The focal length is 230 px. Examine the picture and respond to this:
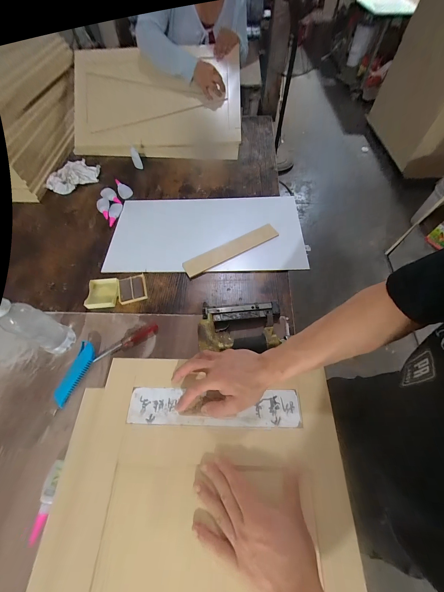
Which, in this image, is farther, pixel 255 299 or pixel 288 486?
pixel 255 299

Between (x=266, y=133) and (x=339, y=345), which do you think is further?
(x=266, y=133)

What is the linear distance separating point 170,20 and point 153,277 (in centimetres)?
82.3

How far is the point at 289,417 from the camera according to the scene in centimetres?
37.3

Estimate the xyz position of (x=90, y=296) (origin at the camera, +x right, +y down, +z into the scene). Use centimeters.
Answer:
(-32.4, 0.0, 56.9)

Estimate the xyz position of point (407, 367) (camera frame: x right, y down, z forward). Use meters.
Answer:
(0.257, 0.099, 0.321)

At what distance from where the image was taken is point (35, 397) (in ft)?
1.528

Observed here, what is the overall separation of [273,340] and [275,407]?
0.452 ft

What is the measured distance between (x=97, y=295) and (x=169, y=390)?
0.327m

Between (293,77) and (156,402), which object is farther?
(293,77)

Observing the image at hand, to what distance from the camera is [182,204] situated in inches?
31.41

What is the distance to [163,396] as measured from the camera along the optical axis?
39.9cm

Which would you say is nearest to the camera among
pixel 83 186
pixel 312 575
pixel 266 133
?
pixel 312 575

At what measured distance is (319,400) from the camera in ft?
1.245

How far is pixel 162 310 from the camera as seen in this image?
22.76 inches

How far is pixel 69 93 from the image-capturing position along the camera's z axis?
80.7 cm

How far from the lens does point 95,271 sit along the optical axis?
2.085ft

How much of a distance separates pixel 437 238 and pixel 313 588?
165.4 cm

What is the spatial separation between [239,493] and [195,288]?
16.20 inches

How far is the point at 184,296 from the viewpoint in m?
0.588

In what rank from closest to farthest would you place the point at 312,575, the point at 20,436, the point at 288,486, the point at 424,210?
the point at 312,575 → the point at 288,486 → the point at 20,436 → the point at 424,210

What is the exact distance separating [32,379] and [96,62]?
1.111 meters

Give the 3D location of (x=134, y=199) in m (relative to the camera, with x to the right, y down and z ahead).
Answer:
(-0.288, -0.316, 0.763)
